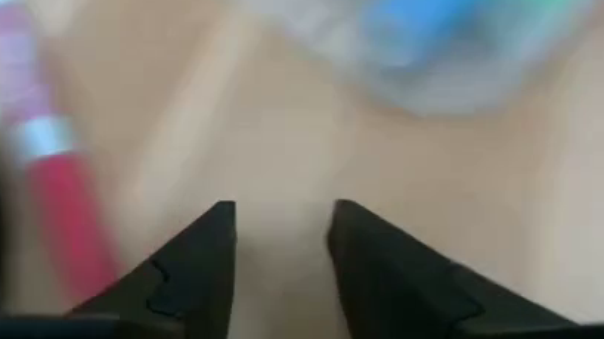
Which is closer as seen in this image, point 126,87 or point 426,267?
point 426,267

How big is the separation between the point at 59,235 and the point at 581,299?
0.110 m

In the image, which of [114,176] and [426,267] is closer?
[426,267]

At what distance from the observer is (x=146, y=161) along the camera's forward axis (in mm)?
114

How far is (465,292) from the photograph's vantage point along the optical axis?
0.069m

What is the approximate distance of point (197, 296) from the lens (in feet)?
0.206

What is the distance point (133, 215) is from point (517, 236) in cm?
8.4

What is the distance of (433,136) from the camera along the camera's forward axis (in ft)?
0.383

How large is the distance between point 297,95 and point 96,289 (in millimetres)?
66

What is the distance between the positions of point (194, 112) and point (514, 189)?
0.251ft

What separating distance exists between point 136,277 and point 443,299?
0.042 m

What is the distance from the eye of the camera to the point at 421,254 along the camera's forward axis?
0.082m

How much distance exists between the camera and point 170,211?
10.9cm

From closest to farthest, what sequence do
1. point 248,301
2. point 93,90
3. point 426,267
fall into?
point 426,267, point 248,301, point 93,90

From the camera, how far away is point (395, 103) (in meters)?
0.120

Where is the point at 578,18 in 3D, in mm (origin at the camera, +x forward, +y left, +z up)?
(130, -71, 39)

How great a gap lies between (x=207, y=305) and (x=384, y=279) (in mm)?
29

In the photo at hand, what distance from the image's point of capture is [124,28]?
131mm

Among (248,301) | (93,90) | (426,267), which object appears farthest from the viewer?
(93,90)

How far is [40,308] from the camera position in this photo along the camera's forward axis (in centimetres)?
10.0

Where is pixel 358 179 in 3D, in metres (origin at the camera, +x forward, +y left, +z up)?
(0.112, -0.012, -0.002)

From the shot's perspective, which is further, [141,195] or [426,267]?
[141,195]

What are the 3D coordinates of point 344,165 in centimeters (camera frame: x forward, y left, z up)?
(11.4, -1.0, 0.1)
